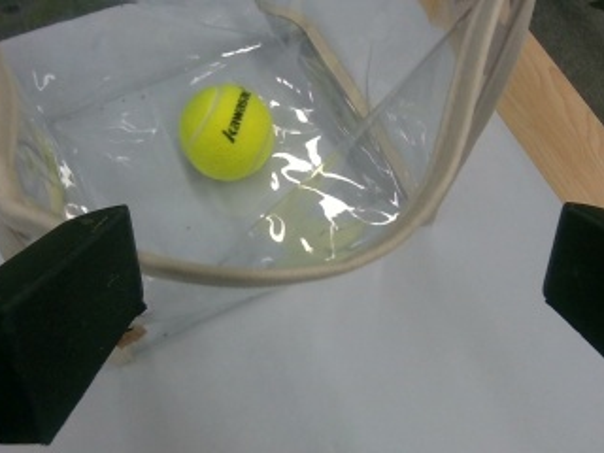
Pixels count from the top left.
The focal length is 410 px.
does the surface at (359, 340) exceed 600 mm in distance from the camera No
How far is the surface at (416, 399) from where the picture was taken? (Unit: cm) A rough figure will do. 28 cm or so.
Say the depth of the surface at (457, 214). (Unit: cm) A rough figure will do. That's 32 cm.
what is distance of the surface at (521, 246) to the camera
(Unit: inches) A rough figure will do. 12 in or so.
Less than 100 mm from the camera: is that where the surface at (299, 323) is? No
